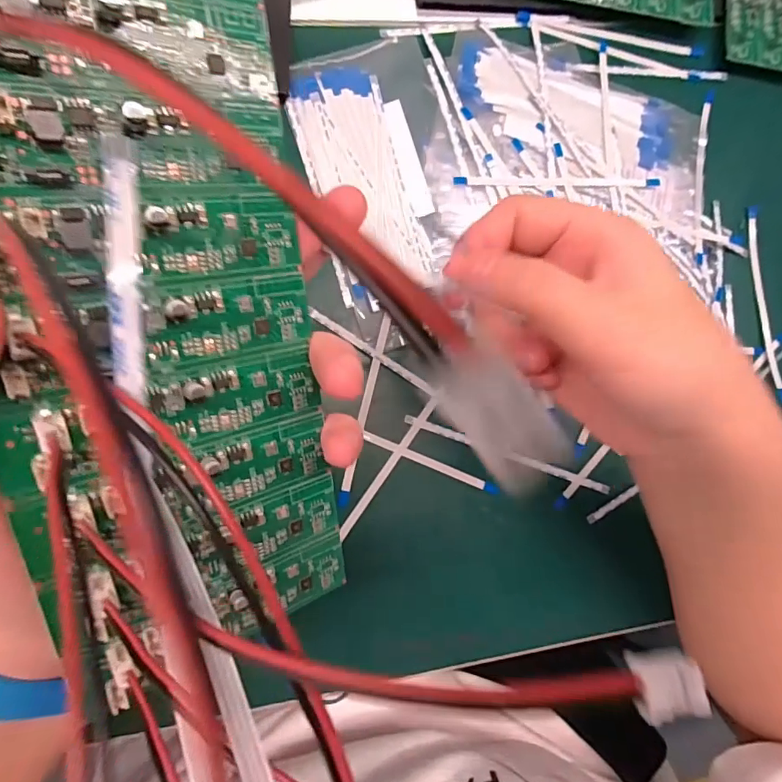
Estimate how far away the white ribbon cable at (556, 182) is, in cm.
26.8
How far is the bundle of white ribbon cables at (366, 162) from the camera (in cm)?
25.8
